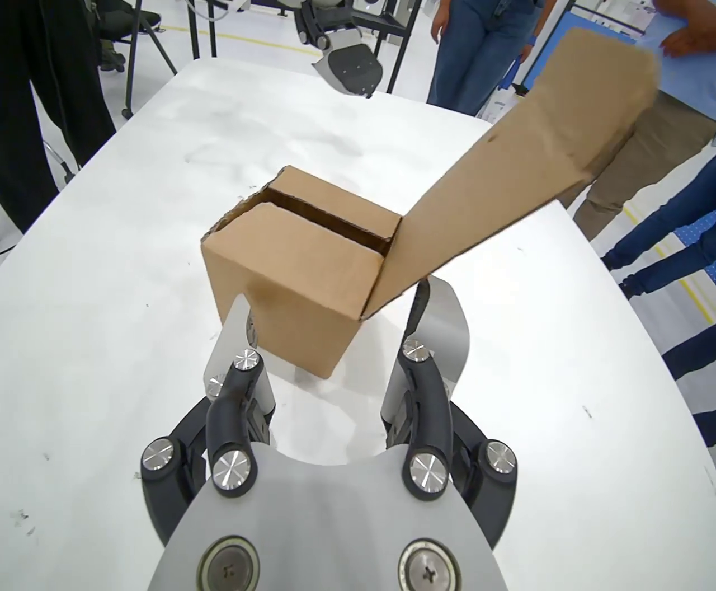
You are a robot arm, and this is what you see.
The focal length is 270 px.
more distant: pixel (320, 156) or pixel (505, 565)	Pixel (320, 156).
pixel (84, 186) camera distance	227 millimetres.
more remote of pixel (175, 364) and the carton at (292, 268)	Pixel (175, 364).
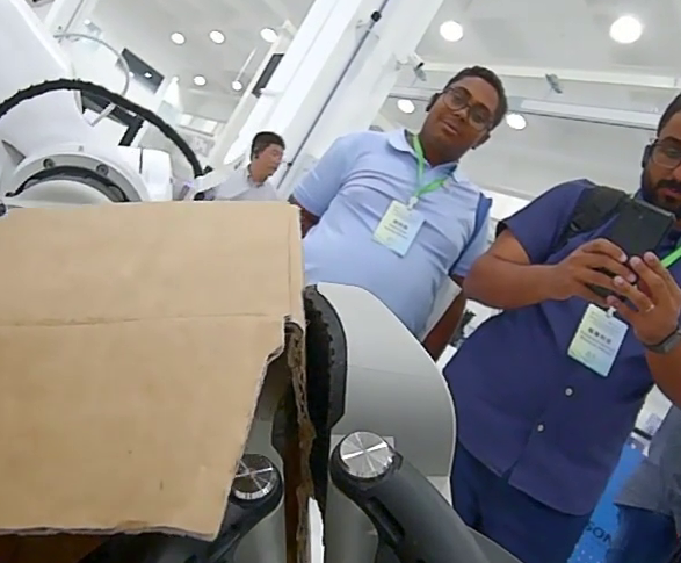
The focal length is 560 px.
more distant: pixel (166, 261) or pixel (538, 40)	Pixel (538, 40).
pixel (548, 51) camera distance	4535 millimetres.
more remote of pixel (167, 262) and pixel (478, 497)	Pixel (478, 497).
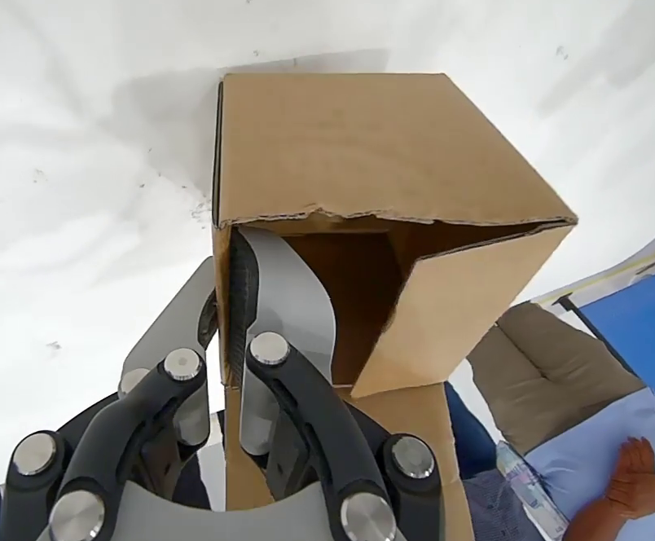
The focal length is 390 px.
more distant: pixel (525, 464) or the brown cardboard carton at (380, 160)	Pixel (525, 464).
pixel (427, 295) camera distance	104 millimetres.
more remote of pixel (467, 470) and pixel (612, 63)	Pixel (467, 470).
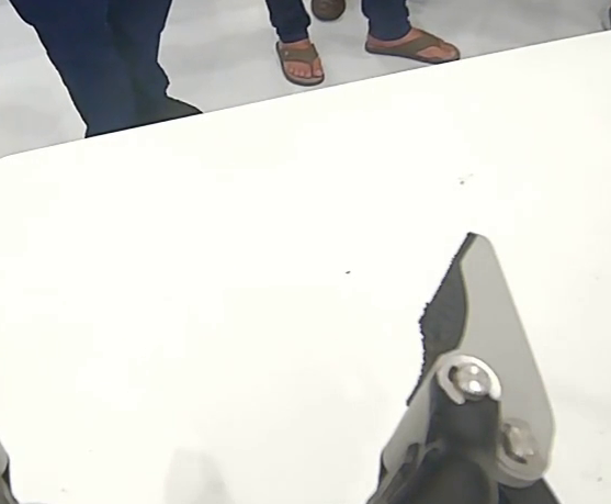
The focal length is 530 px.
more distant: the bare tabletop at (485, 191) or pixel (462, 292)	The bare tabletop at (485, 191).
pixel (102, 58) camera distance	1021 millimetres.
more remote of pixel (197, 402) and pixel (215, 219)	Pixel (215, 219).
